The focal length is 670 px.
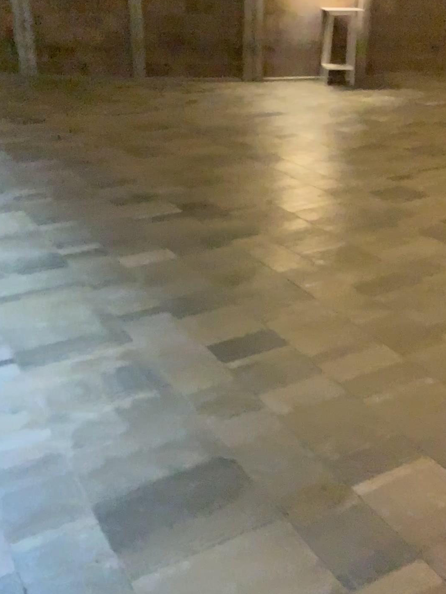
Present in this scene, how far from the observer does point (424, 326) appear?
12.3 ft

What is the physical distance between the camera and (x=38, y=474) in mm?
2667

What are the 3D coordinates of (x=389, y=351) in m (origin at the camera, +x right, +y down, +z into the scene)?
(0.87, 0.29, 3.52)

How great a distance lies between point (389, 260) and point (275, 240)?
839 mm

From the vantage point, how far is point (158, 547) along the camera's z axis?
7.63 ft

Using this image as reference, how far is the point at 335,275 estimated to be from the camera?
4.39 m

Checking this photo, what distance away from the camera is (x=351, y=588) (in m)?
2.16

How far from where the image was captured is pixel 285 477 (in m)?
2.65

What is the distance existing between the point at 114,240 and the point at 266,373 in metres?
2.04

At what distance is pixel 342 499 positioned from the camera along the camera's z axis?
8.29ft

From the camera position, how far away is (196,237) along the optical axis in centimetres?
498

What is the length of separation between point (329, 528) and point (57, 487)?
1040 millimetres

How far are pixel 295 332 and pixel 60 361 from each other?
4.11ft

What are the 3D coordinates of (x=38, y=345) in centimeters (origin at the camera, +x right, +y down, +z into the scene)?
(-98, 26, 359)

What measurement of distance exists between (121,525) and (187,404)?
781 mm

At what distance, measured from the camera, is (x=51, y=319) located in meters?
3.85

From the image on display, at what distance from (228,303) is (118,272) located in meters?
0.85

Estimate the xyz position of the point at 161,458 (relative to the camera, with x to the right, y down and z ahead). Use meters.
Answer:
(-0.25, 0.66, 2.76)
